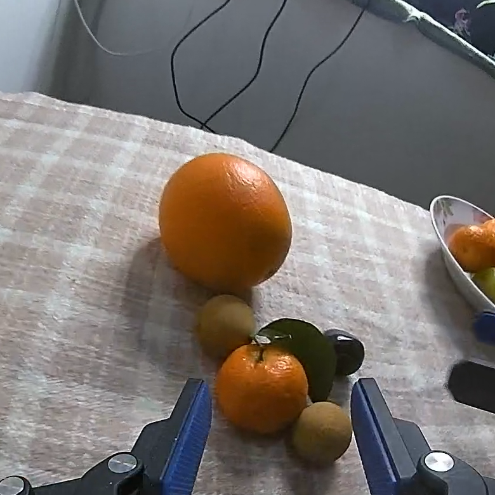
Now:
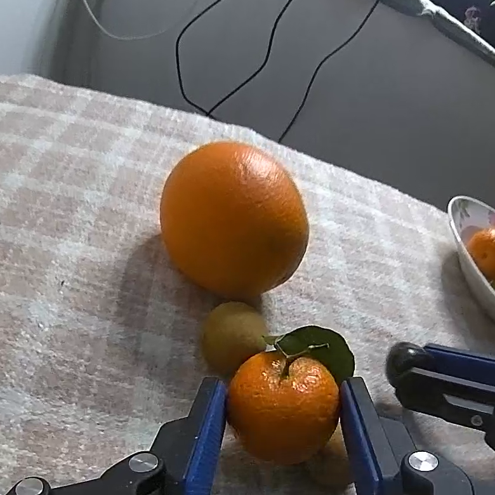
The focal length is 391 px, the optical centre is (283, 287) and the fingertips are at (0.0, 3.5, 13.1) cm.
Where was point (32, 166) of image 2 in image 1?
[42, 178]
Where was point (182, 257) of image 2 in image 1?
[179, 257]
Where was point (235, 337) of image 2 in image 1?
[226, 325]
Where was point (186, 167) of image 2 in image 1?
[181, 177]
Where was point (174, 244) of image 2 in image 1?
[171, 245]
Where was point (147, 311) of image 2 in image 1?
[149, 304]
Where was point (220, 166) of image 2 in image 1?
[211, 175]
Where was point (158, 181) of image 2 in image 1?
[157, 189]
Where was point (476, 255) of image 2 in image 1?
[456, 250]
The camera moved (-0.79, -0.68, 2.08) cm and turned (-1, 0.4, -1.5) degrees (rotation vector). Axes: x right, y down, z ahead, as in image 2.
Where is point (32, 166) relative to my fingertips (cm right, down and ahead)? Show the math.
Same point in image 1: (42, 178)
Lens distortion: too large to triangulate
Estimated depth ≈ 17.9 cm
Right of the camera ≈ -14.1 cm
Down from the camera ≈ -6.8 cm
From the fingertips = (right, down, depth) − fingertips = (-14.1, -6.8, 17.9) − (0.0, 3.5, 13.1) = (-14.1, -10.3, 4.8) cm
Would closing now pinch that exact spot? no
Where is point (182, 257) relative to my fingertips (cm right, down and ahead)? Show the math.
Same point in image 1: (179, 257)
Lens distortion: too large to triangulate
Estimated depth ≈ 16.0 cm
Right of the camera = (x − centre x) × depth / focal length = (182 − 283) × 16.0 / 391 = -4.1 cm
Down from the camera = (y − centre y) × depth / focal length = (257 − 287) × 16.0 / 391 = -1.2 cm
From the fingertips = (right, down, depth) − fingertips = (-4.1, -1.2, 16.0) − (0.0, 3.5, 13.1) = (-4.1, -4.7, 2.9) cm
Would closing now pinch that exact spot? no
